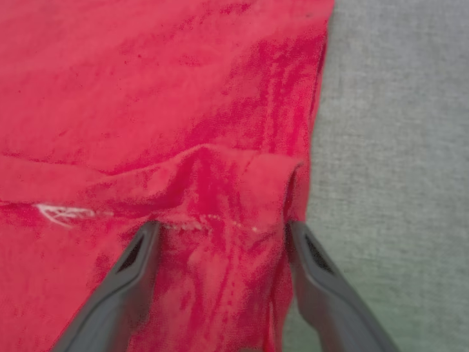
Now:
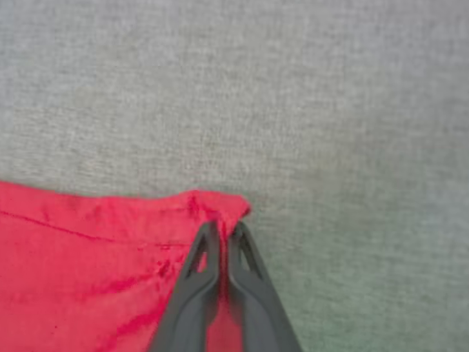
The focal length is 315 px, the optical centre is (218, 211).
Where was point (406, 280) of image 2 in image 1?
[445, 47]
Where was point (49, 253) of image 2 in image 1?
[132, 45]
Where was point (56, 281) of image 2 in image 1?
[136, 61]
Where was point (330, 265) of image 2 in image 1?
[381, 39]
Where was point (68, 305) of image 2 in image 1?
[146, 76]
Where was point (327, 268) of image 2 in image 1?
[378, 40]
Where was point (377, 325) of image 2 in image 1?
[429, 74]
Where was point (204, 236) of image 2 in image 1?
moved
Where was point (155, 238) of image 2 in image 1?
[230, 26]
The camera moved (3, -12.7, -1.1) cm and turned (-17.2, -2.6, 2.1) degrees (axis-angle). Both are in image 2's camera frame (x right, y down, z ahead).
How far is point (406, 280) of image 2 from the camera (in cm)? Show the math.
Same point in image 1: (445, 47)
Lens distortion: too large to triangulate
Depth by eye ~ 10.5 cm
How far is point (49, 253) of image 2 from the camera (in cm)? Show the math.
Same point in image 1: (132, 45)
Lens distortion: small
With the camera's turn undone = (132, 45) rotated by (17.2, 2.6, -2.1) degrees = (119, -96)
Shift in y = -96 - 253 = -349 px
Pixels from centre = -96 - 211 = -307 px
Depth = (focal length * move down - pixels from centre * move ahead) / shift = (315 * (-12.7) - (-307) * (-1.1)) / (-349) = (-4000.5 - 337.7) / (-349) = -4338.2 / (-349) = 12.4 cm
